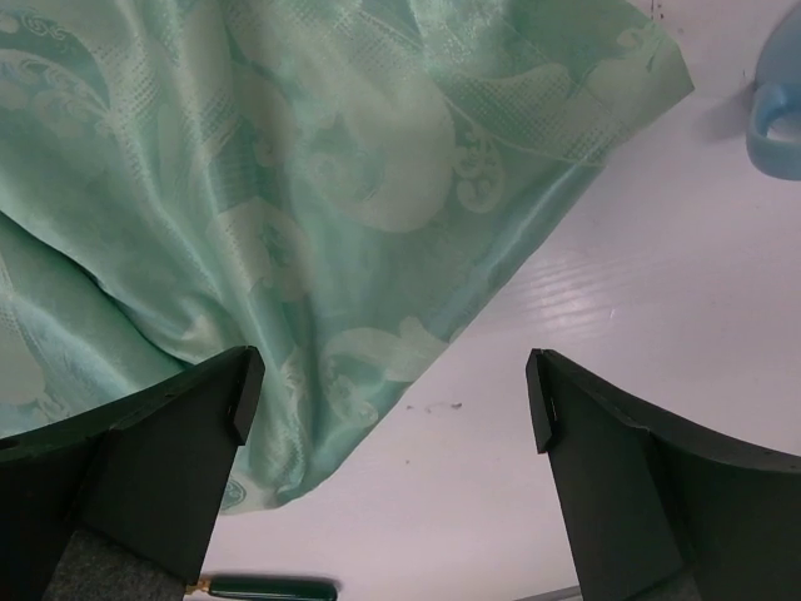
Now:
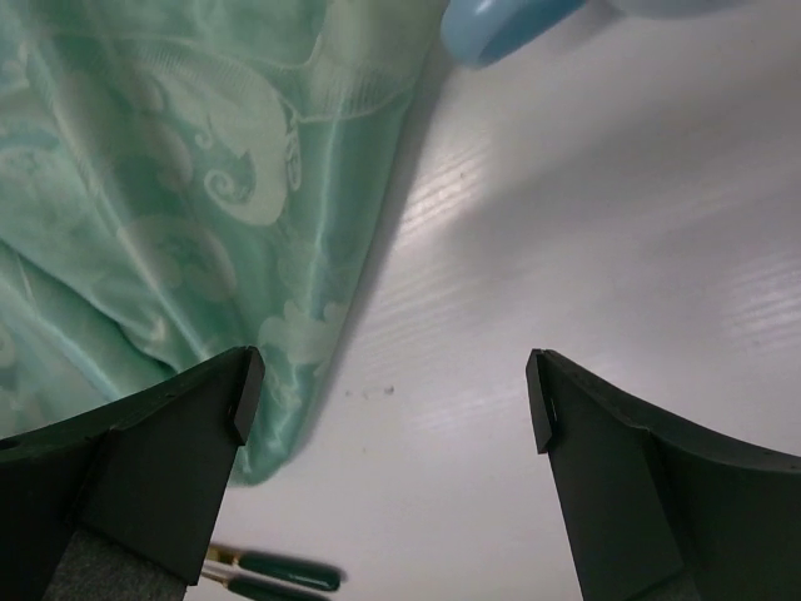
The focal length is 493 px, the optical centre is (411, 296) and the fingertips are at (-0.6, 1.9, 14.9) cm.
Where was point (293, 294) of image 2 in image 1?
[422, 312]
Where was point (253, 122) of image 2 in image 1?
[399, 117]
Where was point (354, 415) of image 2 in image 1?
[410, 427]
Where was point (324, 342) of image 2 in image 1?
[431, 360]
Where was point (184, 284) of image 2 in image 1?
[274, 284]
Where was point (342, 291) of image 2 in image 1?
[474, 316]
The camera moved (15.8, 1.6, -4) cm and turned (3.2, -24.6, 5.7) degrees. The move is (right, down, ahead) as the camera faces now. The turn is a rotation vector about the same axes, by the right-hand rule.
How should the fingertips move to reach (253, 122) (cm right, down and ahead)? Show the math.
In image 1: (399, 117)
Lens distortion: small
Without the rotation = (399, 117) rotated by (-3.2, 24.6, -5.7) degrees = (602, 126)
Parallax in x = 602 - 253 = 349 px
Pixels from centre = 602 - 411 = 191 px
Depth = (focal length · move right - pixels from centre · move ahead) / parallax = (493 · 15.8 - 191 · (-4)) / 349 = (7789.4 - (-764)) / 349 = 8553.4 / 349 = 24.5 cm
Right of the camera ≈ -7.9 cm
Down from the camera ≈ -8.8 cm
Offset = (right, down, depth) - fingertips = (-7.9, -8.8, 24.5) - (-0.6, 1.9, 14.9) = (-7.3, -10.7, 9.6) cm
Would closing now pinch that exact spot? no
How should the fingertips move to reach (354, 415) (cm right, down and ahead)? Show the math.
In image 1: (410, 427)
Lens distortion: small
Without the rotation = (410, 427) rotated by (-3.2, 24.6, -5.7) degrees = (654, 461)
Parallax in x = 654 - 354 = 300 px
Pixels from centre = 654 - 411 = 243 px
Depth = (focal length · move right - pixels from centre · move ahead) / parallax = (493 · 15.8 - 243 · (-4)) / 300 = (7789.4 - (-972)) / 300 = 8761.4 / 300 = 29.2 cm
Right of the camera = (x - centre x) · depth / focal length = (354 - 411) · 29.2 / 493 = -3.4 cm
Down from the camera = (y - centre y) · depth / focal length = (415 - 296) · 29.2 / 493 = 7.0 cm
Offset = (right, down, depth) - fingertips = (-3.4, 7.0, 29.2) - (-0.6, 1.9, 14.9) = (-2.8, 5.1, 14.3) cm
Would closing now pinch that exact spot? no
